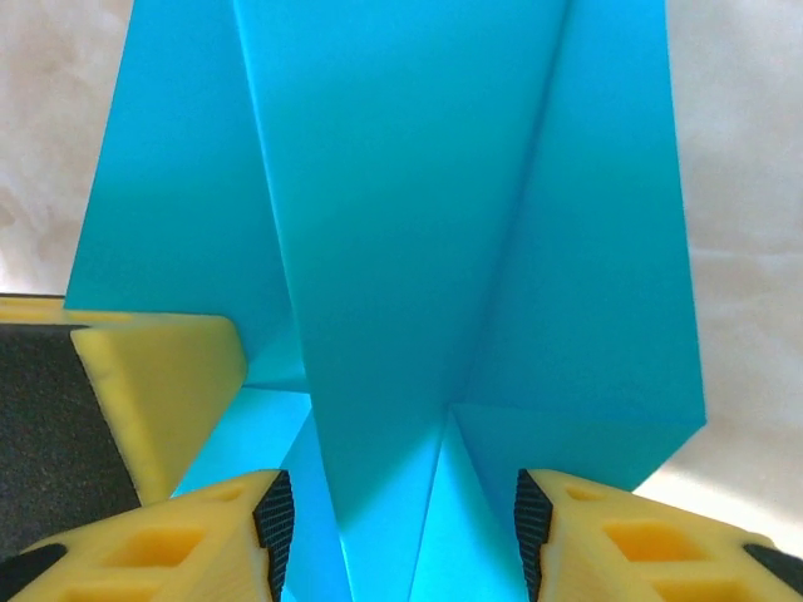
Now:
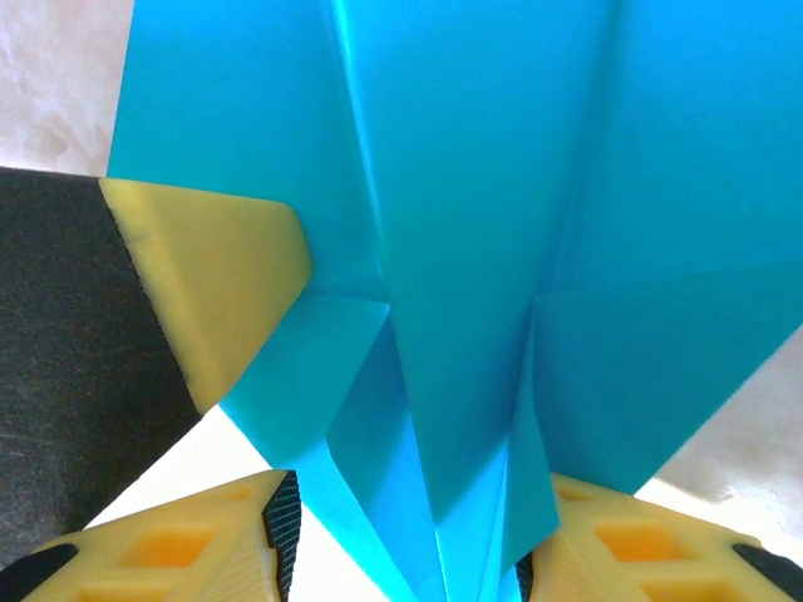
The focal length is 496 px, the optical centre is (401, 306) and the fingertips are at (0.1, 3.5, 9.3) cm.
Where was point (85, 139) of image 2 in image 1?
[34, 216]
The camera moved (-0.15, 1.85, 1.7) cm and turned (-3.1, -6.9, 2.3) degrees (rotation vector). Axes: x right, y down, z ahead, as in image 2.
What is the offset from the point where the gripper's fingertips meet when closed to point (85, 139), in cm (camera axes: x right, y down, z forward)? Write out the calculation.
Match in image 1: (34, 216)
Lens distortion: small
Without the rotation = (34, 216) rotated by (3.1, 6.9, -2.3) degrees = (113, 209)
Disparity in y = 209 - 139 = 70 px
Pixels from centre = 209 - 306 = -97 px
Depth = (focal length * move down - pixels from centre * move ahead) / disparity = (496 * 1.85 - (-97) * 1.7) / 70 = (917.6 - (-164.9)) / 70 = 1082.5 / 70 = 15.5 cm
Right of the camera ~ -10.1 cm
Down from the camera ~ -5.3 cm
Offset = (right, down, depth) - fingertips = (-10.1, -5.3, 15.5) - (0.1, 3.5, 9.3) = (-10.2, -8.8, 6.2) cm
Between the fingers? no
